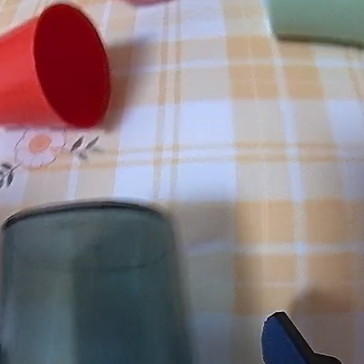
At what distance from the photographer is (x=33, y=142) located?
195 mm

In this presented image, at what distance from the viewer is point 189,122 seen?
7.27 inches

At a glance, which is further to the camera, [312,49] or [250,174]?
[312,49]

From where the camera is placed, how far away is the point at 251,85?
190 mm

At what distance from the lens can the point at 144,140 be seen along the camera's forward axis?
7.25 inches

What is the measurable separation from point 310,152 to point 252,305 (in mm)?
75

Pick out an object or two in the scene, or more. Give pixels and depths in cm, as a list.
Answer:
- checked tablecloth [250,185]: 16.5 cm

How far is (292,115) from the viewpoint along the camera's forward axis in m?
0.179

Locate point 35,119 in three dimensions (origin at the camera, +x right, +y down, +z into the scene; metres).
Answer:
(-0.068, -0.031, 0.166)

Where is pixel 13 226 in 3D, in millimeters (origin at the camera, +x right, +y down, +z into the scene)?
(-52, 13, 107)

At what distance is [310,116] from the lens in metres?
0.177

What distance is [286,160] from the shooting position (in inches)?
6.61

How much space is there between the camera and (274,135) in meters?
0.175

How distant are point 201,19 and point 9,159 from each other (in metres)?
0.143

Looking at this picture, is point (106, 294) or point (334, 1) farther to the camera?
point (334, 1)

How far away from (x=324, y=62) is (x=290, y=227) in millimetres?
100

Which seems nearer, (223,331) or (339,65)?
(223,331)

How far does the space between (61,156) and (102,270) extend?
0.339ft
